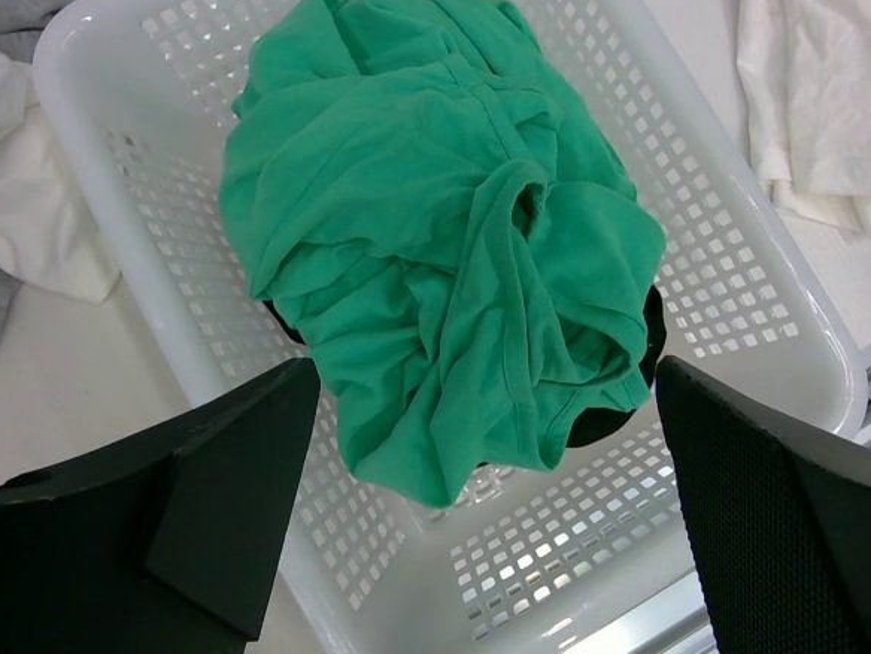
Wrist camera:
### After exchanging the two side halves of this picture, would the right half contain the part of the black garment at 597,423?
No

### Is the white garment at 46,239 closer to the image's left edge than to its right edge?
Yes

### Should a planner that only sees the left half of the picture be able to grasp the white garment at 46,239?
Yes

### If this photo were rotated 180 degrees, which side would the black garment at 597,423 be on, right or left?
Left

